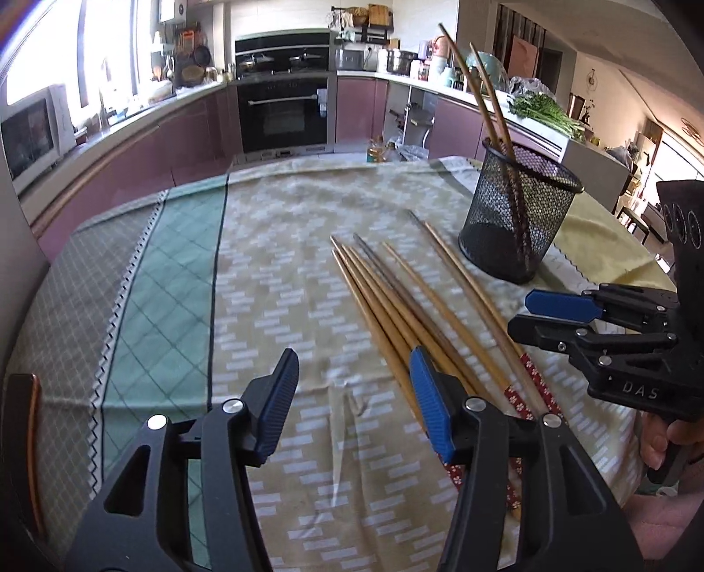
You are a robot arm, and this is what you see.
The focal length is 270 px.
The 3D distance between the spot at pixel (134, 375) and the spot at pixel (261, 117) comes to 2.37 metres.
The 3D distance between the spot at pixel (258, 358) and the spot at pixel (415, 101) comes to 1.82 metres.
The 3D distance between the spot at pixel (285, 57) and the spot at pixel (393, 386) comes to 2.61 metres.
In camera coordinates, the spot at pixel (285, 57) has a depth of 1.67 metres.
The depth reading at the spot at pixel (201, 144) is 1.22 metres.
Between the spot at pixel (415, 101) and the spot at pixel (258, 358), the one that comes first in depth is the spot at pixel (258, 358).
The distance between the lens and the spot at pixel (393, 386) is 0.14 metres.
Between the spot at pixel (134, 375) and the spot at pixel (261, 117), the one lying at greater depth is the spot at pixel (261, 117).
